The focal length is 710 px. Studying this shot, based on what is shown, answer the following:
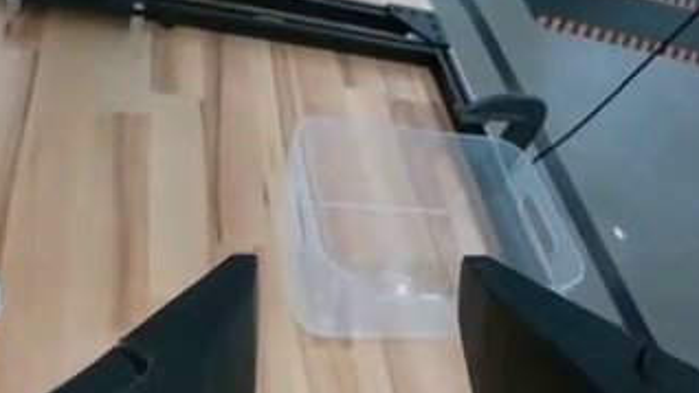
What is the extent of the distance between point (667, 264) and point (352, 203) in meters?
1.76

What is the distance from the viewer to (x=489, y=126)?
72.8 cm

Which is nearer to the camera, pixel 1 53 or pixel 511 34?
pixel 1 53

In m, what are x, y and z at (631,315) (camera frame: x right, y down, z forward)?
(0.724, 0.303, 1.901)

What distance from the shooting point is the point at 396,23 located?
0.77 metres

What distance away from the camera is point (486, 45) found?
2564 millimetres

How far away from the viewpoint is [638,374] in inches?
2.78

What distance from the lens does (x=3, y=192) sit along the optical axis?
1.555 feet

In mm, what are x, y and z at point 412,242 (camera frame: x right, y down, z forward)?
(49, 36, 579)

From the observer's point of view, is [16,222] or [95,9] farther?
[95,9]

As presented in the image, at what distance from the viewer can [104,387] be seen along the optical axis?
6.4 cm

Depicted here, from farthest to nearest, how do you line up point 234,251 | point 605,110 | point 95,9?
point 605,110, point 95,9, point 234,251

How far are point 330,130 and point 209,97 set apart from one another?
13.3cm

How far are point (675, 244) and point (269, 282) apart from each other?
194.9 cm

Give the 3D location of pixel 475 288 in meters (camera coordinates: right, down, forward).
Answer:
(0.017, 0.013, 0.102)

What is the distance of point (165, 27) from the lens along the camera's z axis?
65.4cm

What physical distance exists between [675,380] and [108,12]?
0.63m

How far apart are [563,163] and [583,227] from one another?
0.839ft

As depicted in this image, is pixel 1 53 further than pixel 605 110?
No

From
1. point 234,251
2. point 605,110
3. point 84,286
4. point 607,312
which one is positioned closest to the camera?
point 84,286

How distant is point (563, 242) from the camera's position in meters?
0.52

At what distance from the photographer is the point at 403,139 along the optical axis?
23.16 inches

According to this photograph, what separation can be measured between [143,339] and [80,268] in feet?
1.35
